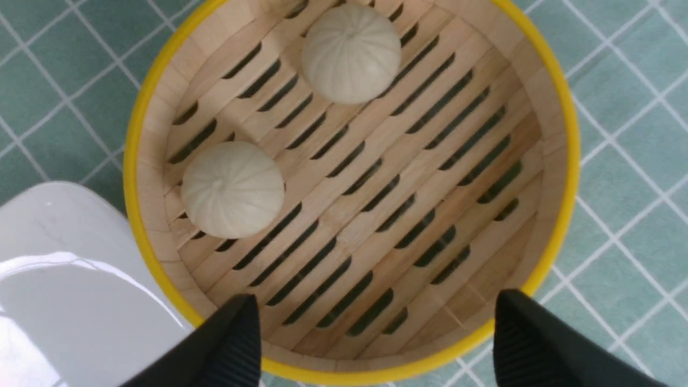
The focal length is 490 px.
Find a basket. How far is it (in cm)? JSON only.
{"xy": [431, 171], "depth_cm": 28.5}
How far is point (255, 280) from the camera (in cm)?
28.1
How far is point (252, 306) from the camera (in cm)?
11.3
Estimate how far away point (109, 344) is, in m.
0.298
